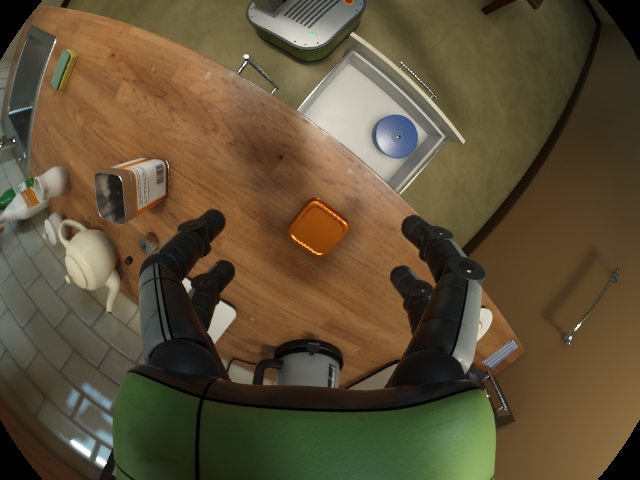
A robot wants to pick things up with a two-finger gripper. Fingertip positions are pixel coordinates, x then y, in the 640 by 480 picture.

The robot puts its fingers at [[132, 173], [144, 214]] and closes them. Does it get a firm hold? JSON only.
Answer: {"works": false, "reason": "finger_hits_object"}

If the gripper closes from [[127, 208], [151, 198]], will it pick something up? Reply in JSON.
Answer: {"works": true}

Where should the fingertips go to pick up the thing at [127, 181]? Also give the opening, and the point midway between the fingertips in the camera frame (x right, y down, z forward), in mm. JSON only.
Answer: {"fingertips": [[118, 179], [119, 154]], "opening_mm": 38, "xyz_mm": [-293, -105, 214]}

